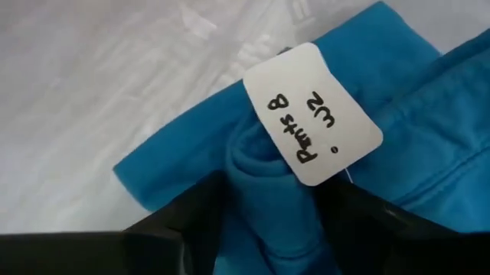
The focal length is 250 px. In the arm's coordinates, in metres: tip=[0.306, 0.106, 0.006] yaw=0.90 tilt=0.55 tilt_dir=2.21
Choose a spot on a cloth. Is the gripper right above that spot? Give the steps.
Cloth: pixel (431, 124)
Where the gripper would land: (270, 183)
Gap right in the picture ~ 0.066 m
Gap up in the picture ~ 0.024 m
Picture right, in the arm's axes = (cos(yaw), sin(yaw)) = (cos(0.90), sin(0.90)) = (0.622, 0.783)
Picture up, in the arm's axes = (-sin(yaw), cos(yaw)) = (-0.783, 0.622)
Move = gap right * picture right + gap up * picture up = 0.066 * (0.622, 0.783) + 0.024 * (-0.783, 0.622) = (0.022, 0.067) m
New position = tip + move = (0.306, 0.106) + (0.022, 0.067) = (0.328, 0.173) m
Length of the move = sqrt(0.022**2 + 0.067**2) = 0.071 m
Lined up (within 0.02 m)? 0.071 >= 0.02, so no
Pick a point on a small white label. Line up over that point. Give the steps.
Small white label: pixel (322, 130)
Where the gripper would land: (270, 183)
Gap right in the picture ~ 0.017 m
Gap up in the picture ~ 0.020 m
Picture right, in the arm's axes = (cos(yaw), sin(yaw)) = (cos(0.90), sin(0.90)) = (0.622, 0.783)
Picture up, in the arm's axes = (-sin(yaw), cos(yaw)) = (-0.783, 0.622)
Move = gap right * picture right + gap up * picture up = 0.017 * (0.622, 0.783) + 0.020 * (-0.783, 0.622) = (-0.005, 0.026) m
New position = tip + move = (0.306, 0.106) + (-0.005, 0.026) = (0.301, 0.132) m
Length of the move = sqrt((-0.005)**2 + 0.026**2) = 0.026 m
Lined up to begin with (within 0.02 m)? 0.026 >= 0.02, so no
